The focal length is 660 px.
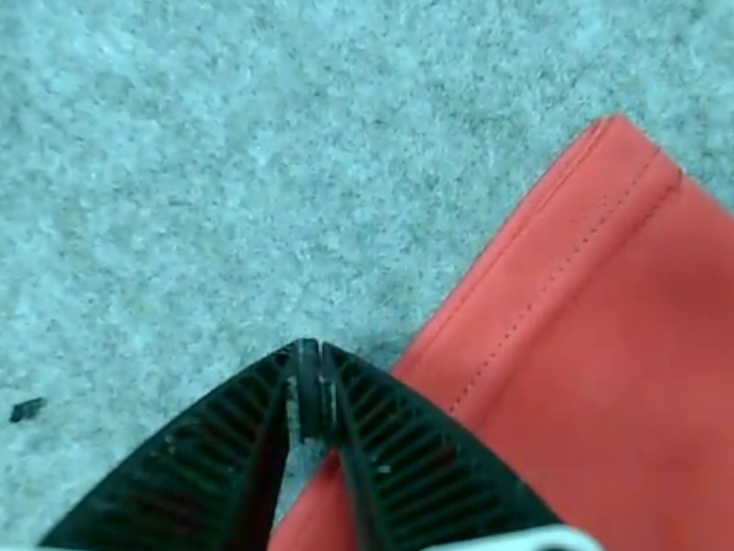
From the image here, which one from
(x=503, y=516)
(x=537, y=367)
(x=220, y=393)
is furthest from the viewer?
(x=537, y=367)

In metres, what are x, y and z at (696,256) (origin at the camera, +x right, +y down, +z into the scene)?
(0.066, -0.004, 0.136)

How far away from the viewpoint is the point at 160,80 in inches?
5.33

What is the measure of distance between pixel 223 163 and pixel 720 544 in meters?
0.127

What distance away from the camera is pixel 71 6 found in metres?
0.134

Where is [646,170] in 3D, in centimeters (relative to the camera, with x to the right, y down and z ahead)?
(5.6, -2.1, 13.5)

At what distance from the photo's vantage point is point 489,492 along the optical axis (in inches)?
3.54

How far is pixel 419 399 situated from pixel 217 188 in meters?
0.062

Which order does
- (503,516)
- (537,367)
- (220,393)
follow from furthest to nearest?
(537,367) > (220,393) > (503,516)

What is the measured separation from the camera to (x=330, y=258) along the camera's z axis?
0.455 ft

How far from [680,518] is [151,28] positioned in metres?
0.147

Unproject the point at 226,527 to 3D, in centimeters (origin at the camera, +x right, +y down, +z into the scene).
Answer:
(-1.8, 3.2, 8.4)

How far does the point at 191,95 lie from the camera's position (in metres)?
0.136

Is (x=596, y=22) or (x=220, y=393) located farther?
(x=596, y=22)

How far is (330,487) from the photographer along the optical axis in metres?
0.130

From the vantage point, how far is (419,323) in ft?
0.459

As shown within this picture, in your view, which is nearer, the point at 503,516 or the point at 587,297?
the point at 503,516

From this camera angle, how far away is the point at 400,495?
8.9 centimetres

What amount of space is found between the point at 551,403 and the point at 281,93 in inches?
3.30

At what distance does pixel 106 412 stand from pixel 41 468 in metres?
0.017

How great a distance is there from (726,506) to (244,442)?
3.95 inches

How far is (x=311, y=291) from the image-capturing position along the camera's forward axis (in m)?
0.138

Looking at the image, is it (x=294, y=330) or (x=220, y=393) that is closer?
(x=220, y=393)
